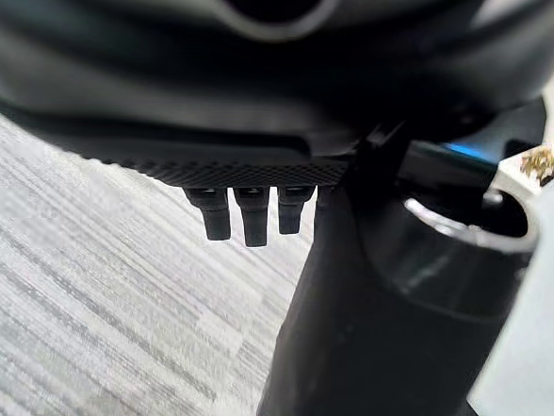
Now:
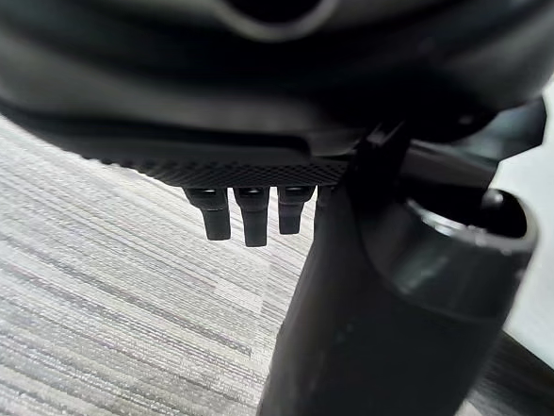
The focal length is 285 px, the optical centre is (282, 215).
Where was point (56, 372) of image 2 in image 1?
[26, 389]
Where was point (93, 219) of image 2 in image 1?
[102, 232]
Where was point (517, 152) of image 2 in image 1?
on the gripper
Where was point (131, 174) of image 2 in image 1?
[151, 187]
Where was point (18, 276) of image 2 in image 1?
[18, 286]
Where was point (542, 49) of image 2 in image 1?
on the gripper
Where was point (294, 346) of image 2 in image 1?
on the gripper
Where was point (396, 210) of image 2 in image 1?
on the gripper
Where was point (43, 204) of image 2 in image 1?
[60, 212]
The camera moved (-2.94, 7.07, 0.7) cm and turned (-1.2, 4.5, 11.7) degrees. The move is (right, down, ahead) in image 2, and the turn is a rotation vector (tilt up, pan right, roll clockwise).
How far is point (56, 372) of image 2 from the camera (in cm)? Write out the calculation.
In image 1: (26, 389)
Lens distortion: small
Without the rotation = (26, 389) rotated by (1.2, -4.5, -11.7) degrees = (31, 446)
Shift in y = 446 - 372 = 74 px
Pixels from centre = 446 - 215 = 231 px
Depth = (focal length * move down - pixels from centre * move ahead) / shift = (285 * 7.07 - 231 * 0.7) / 74 = (2014.95 - 161.7) / 74 = 1853.25 / 74 = 25.0 cm
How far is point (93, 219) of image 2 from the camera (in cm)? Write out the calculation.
In image 1: (102, 232)
Lens distortion: small
Without the rotation = (102, 232) rotated by (1.2, -4.5, -11.7) degrees = (77, 267)
Shift in y = 267 - 219 = 48 px
Pixels from centre = 267 - 215 = 52 px
Depth = (focal length * move down - pixels from centre * move ahead) / shift = (285 * 7.07 - 52 * 0.7) / 48 = (2014.95 - 36.4) / 48 = 1978.55 / 48 = 41.2 cm
